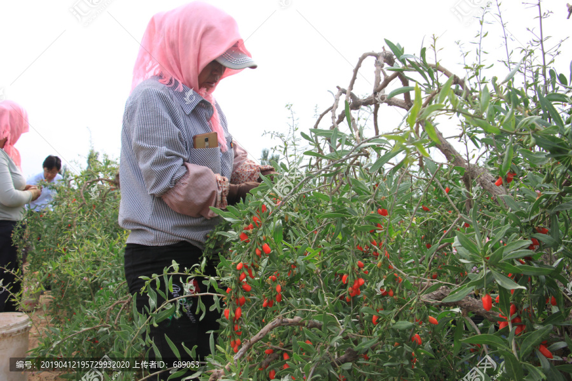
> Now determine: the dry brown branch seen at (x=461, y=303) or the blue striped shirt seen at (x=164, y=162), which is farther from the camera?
The blue striped shirt is deeper.
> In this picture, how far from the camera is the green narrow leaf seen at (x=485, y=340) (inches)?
Depth: 39.6 inches.
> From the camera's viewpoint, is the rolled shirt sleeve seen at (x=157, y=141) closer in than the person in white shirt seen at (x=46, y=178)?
Yes
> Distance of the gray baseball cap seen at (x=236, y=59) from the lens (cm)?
200.2 centimeters from the camera.
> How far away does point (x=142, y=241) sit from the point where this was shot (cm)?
189.6 centimeters or so.
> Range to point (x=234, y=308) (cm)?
Close to 132.9 centimeters.
